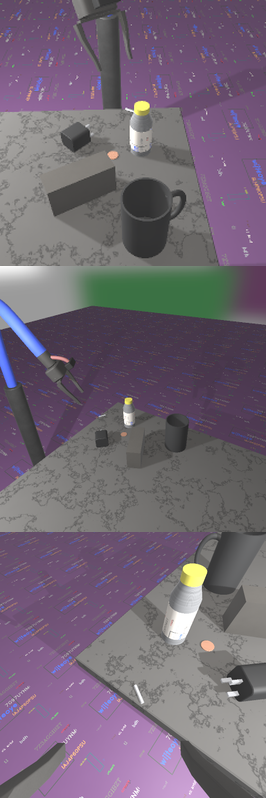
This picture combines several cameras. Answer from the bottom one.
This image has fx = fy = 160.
Input: Which direction, left or right, aligns the end effector with the bottle? Reply in plain English.
Output: To line up with the bottle, the gripper must shift right.
Input: Hey, is the hand aimed at the driver bit to within about 10 millimeters? Answer yes or no.
Output: no
Input: Would the coin remain out ahead of the end effector after it moves 110 millimeters forward? Answer yes or no.
Output: yes
Input: Aligning with the charger. Lateral correction? Vertical correction? A rough figure will do. Reply in plain English.
Output: The lateral and vertical move bringing the gripper in line with the charger is 160 millimeters to the right and 44 millimeters up.
